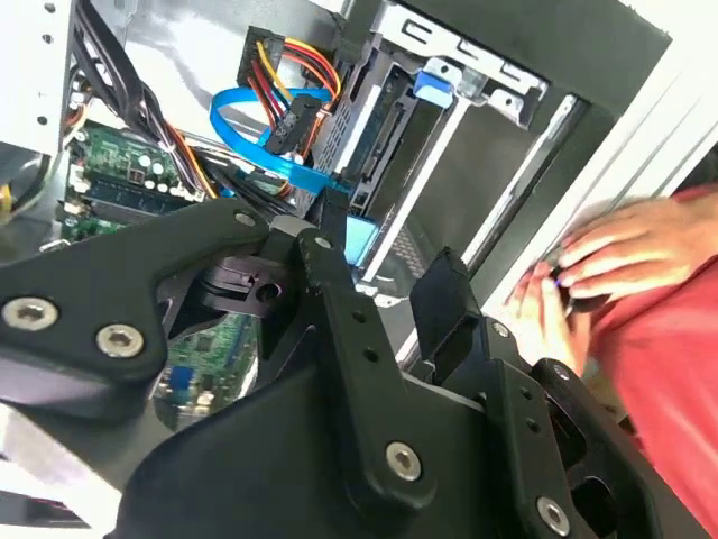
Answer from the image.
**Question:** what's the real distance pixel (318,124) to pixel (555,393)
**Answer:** ~22cm.

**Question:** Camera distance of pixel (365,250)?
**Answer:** ~24cm.

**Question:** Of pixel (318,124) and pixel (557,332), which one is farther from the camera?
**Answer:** Pixel (557,332).

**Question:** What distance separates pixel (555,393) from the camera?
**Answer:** ~11cm.

